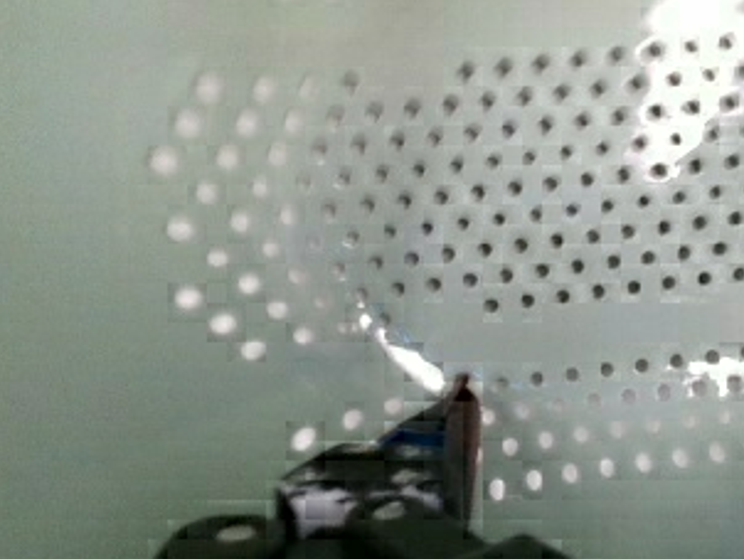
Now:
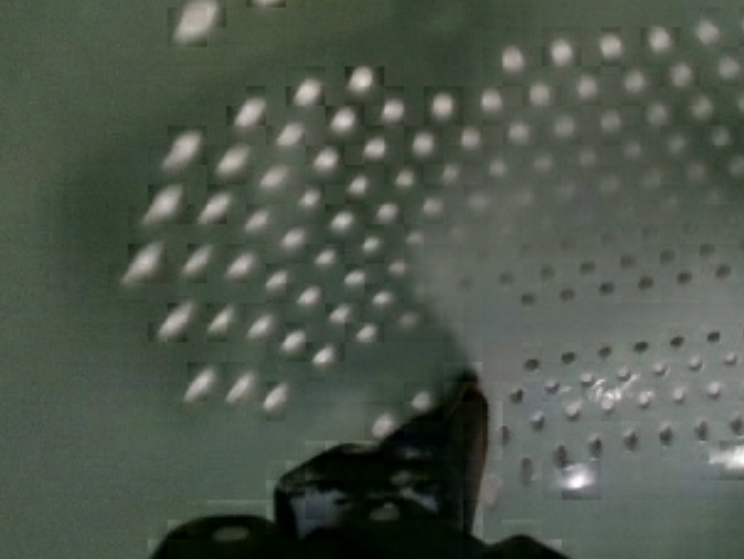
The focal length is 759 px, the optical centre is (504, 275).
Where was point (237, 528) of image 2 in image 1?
on the gripper
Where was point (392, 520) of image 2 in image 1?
on the gripper
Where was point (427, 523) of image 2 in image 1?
on the gripper
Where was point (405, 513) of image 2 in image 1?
on the gripper
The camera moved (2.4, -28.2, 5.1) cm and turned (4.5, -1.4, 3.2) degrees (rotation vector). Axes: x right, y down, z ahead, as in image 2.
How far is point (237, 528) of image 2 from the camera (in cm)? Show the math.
In image 1: it moves with the camera, so can't triangulate
Depth ≈ 9.8 cm
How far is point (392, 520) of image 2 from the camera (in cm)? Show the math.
In image 1: it moves with the camera, so can't triangulate
Depth ≈ 10.0 cm
